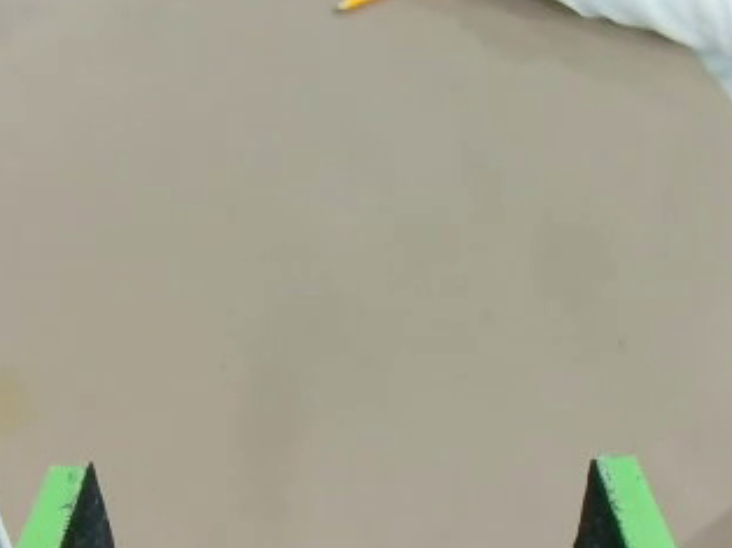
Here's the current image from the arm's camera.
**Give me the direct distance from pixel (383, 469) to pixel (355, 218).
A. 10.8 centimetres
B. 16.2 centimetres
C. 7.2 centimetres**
B

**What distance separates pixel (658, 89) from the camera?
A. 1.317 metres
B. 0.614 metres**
B

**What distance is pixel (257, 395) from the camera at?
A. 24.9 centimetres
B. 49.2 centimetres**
B

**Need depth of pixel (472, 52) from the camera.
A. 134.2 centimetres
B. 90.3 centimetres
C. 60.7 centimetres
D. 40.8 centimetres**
C

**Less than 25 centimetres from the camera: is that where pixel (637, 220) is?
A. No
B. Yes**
A

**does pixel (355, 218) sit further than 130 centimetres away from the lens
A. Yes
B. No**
B

